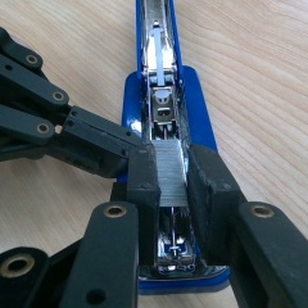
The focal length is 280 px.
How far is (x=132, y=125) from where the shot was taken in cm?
16.4

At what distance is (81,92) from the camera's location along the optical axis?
0.648ft

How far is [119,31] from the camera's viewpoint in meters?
0.228

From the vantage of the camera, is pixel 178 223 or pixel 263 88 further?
pixel 263 88

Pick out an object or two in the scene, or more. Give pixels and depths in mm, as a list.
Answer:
- staple strip (172, 172): 98 mm

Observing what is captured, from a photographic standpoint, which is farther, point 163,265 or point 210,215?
point 163,265

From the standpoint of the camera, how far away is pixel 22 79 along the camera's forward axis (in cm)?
11.9

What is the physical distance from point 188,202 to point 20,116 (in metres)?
0.074

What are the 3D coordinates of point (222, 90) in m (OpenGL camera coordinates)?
(0.046, 0.042, -0.186)

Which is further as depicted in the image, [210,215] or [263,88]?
[263,88]

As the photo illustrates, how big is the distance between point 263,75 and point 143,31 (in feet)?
0.282

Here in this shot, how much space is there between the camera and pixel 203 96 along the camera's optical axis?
172 millimetres

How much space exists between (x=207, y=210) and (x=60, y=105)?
8.2 cm

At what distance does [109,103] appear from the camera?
0.623 feet

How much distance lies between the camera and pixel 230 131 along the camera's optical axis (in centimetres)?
16.9

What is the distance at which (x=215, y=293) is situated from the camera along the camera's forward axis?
0.127m

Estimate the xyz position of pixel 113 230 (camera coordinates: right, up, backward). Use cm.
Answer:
(-0.9, -1.7, -6.2)

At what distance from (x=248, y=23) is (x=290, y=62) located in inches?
1.96
